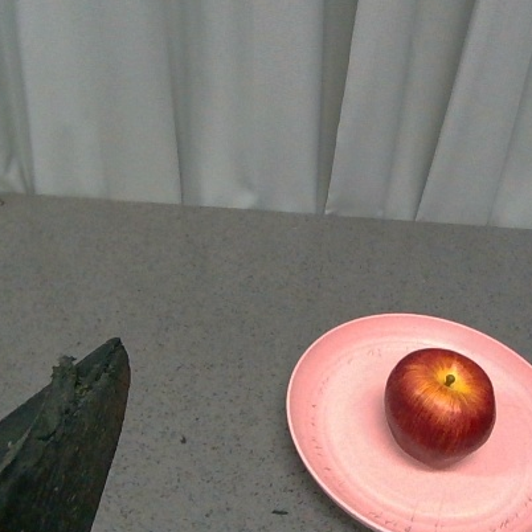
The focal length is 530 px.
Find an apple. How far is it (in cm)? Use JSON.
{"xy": [442, 405], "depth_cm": 36.4}
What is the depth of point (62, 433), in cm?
7.4
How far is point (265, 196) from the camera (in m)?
0.729
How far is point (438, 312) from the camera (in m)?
0.565
